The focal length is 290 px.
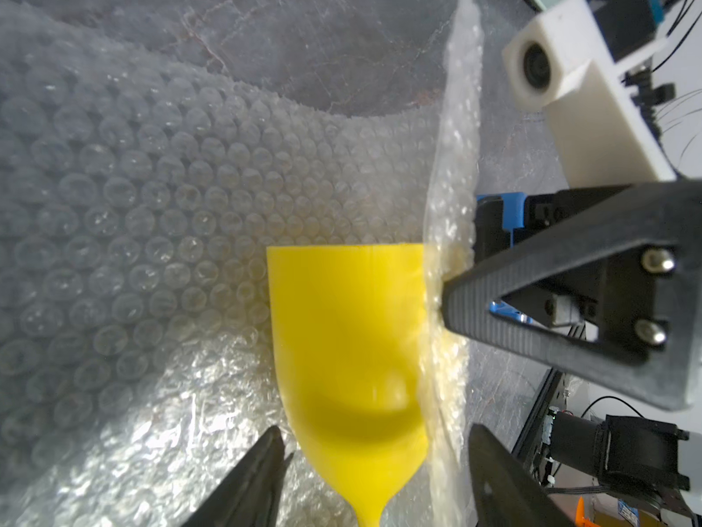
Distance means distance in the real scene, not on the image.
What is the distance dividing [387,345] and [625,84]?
141mm

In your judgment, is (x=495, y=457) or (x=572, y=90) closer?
(x=495, y=457)

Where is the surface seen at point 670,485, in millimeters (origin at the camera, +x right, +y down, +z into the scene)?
(340, 221, 282)

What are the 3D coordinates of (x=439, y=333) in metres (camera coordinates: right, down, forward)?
(0.032, 0.023, 0.102)

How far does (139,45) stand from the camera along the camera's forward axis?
113 millimetres

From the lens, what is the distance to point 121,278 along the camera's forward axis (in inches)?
4.35

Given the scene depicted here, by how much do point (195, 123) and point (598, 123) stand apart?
0.167 metres

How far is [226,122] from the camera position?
0.431 feet

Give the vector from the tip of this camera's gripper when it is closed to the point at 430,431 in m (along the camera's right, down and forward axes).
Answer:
(0.021, 0.006, 0.010)

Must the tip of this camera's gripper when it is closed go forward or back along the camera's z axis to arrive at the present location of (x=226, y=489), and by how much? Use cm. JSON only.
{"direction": "back", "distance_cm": 2.6}

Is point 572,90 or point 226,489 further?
point 572,90

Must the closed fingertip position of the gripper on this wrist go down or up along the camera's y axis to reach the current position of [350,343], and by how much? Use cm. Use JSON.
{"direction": "up", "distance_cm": 2.8}

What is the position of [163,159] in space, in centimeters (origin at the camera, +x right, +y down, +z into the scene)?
(-7.0, -3.7, 11.7)

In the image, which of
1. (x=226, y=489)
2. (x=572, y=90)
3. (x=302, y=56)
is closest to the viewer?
(x=226, y=489)

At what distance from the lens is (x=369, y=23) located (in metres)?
0.184

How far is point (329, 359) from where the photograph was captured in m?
0.093

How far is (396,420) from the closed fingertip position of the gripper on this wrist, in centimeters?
0.8

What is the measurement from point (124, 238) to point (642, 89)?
8.23 inches

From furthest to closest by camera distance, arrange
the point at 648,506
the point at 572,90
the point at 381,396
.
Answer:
the point at 648,506
the point at 572,90
the point at 381,396

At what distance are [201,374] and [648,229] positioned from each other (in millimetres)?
162

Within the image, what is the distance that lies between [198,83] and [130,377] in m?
0.108

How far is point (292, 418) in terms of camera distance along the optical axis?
10.7 centimetres

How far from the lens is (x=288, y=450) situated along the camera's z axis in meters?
0.153

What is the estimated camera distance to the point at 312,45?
0.158m

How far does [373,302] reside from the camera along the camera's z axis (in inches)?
3.48

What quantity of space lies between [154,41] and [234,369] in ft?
0.406

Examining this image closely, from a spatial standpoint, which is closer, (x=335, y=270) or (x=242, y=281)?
(x=335, y=270)
